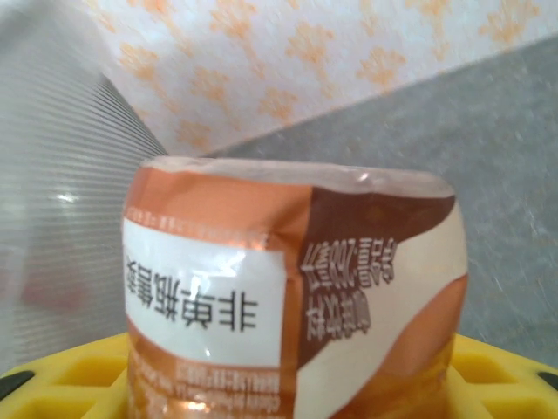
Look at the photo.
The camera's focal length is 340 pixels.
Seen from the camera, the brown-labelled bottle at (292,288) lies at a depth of 4.8 centimetres.
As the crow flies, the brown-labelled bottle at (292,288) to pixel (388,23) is 42.2 centimetres.
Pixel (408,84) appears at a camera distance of 44.0 centimetres.
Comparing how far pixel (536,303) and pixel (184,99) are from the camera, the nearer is pixel (536,303).
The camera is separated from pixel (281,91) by 45.9 centimetres.
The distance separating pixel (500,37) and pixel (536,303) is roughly 31.4 centimetres.
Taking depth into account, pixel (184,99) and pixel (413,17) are 30.8 centimetres apart.
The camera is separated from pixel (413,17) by 38.1 centimetres.
